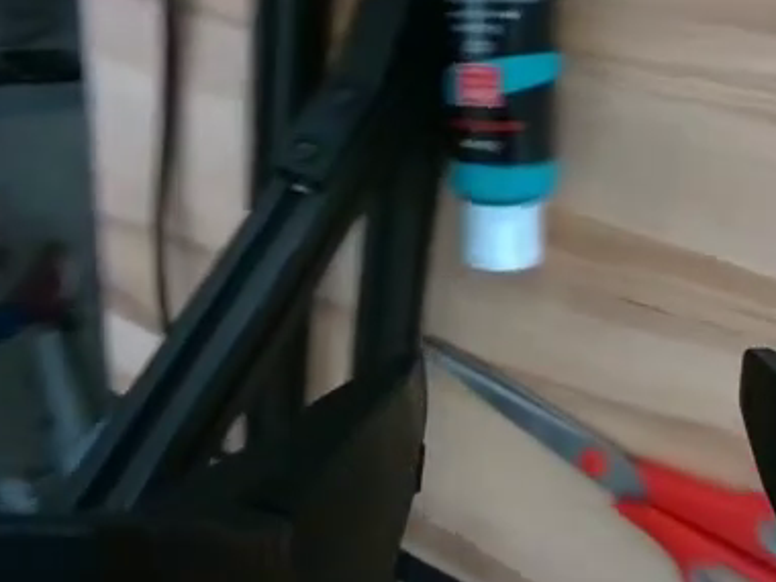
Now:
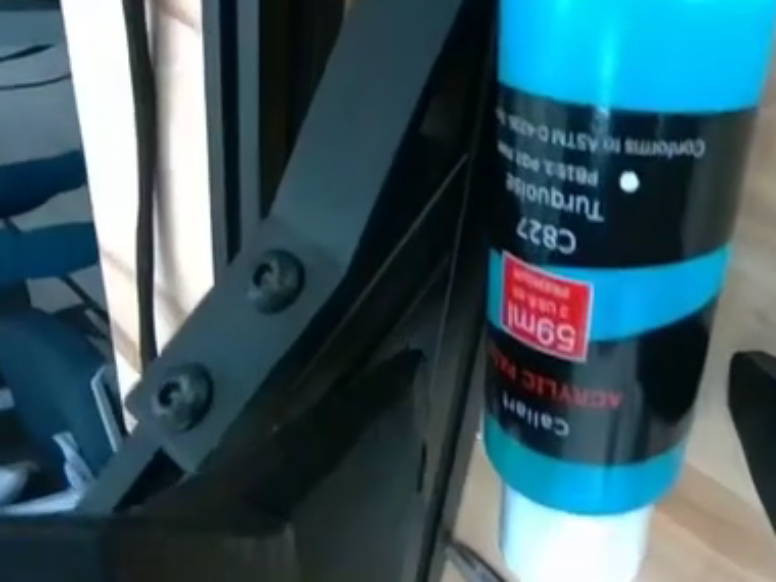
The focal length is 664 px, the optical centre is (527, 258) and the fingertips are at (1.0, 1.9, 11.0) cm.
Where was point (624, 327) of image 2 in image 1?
[517, 81]
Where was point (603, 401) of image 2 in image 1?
[513, 120]
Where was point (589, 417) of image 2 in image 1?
[507, 130]
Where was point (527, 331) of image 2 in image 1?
[473, 98]
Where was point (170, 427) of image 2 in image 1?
[299, 165]
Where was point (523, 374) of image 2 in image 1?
[472, 123]
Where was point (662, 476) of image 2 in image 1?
[548, 178]
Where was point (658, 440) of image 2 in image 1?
[540, 145]
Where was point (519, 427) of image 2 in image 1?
[472, 155]
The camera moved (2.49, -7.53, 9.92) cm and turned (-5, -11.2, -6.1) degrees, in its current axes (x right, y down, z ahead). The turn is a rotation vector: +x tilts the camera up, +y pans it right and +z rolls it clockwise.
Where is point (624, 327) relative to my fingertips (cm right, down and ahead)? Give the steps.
In image 1: (517, 81)
Lens distortion: small
With the camera's turn undone = (517, 81) rotated by (5, 11.2, 6.1) degrees = (673, 20)
Disparity in y = 20 - 327 = -307 px
Pixels from centre = 20 - 258 = -238 px
Depth = (focal length * move down - pixels from centre * move ahead) / disparity = (664 * (-7.53) - (-238) * 9.92) / (-307) = (-4999.92 - (-2360.96)) / (-307) = -2638.96 / (-307) = 8.6 cm
Right of the camera = (x - centre x) * depth / focal length = (624 - 527) * 8.6 / 664 = 1.3 cm
Down from the camera = (y - centre y) * depth / focal length = (327 - 258) * 8.6 / 664 = 0.9 cm
From the fingertips = (right, down, depth) - fingertips = (1.3, 0.9, 8.6) - (1.0, 1.9, 11.0) = (0.3, -1.0, -2.4) cm
Between the fingers? maybe
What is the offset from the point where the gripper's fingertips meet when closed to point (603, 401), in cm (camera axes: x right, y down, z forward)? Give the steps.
In image 1: (513, 120)
Lens distortion: small
With the camera's turn undone = (513, 120) rotated by (5, 11.2, 6.1) degrees = (664, 62)
Disparity in y = 62 - 401 = -339 px
Pixels from centre = 62 - 258 = -196 px
Depth = (focal length * move down - pixels from centre * move ahead) / disparity = (664 * (-7.53) - (-196) * 9.92) / (-339) = (-4999.92 - (-1944.32)) / (-339) = -3055.6 / (-339) = 9.0 cm
Right of the camera = (x - centre x) * depth / focal length = (603 - 527) * 9.0 / 664 = 1.0 cm
Down from the camera = (y - centre y) * depth / focal length = (401 - 258) * 9.0 / 664 = 1.9 cm
From the fingertips = (right, down, depth) - fingertips = (1.0, 1.9, 9.0) - (1.0, 1.9, 11.0) = (0.0, 0.0, -2.0) cm
Between the fingers? yes
